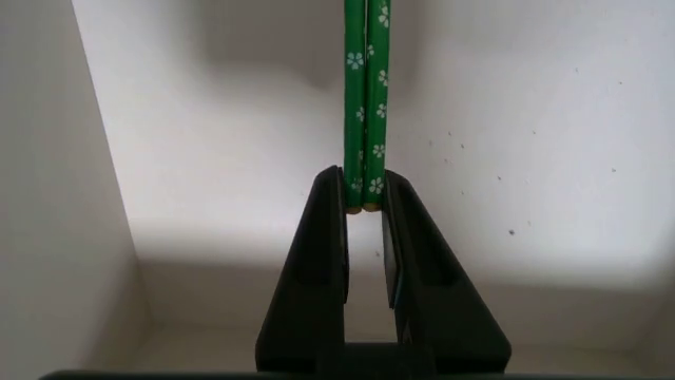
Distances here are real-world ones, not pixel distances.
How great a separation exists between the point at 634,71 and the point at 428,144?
9.8cm

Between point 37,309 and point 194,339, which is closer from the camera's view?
point 37,309

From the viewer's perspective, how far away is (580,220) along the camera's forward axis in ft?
0.62

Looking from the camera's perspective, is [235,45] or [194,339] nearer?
[235,45]

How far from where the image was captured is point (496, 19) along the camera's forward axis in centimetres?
15.0

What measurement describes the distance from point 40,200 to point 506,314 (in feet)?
0.83

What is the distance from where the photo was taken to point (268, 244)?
7.87 inches

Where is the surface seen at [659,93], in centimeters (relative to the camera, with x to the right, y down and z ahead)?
(15.4, -4.5, 16.2)

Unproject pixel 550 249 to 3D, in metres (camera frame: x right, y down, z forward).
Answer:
(0.124, 0.035, 0.197)

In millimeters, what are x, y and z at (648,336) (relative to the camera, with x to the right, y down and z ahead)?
(202, 95, 221)

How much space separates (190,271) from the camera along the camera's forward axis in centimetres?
20.9

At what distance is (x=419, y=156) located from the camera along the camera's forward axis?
175 mm

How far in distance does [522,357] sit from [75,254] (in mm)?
263

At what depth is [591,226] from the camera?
0.623ft

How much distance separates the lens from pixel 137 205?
188 millimetres

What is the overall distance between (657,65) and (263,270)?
22.4 cm

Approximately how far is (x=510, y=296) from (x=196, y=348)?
0.649 ft

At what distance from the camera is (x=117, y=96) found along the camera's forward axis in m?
0.16

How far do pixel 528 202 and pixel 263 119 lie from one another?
14.6 cm

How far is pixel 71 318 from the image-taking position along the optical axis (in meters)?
0.16
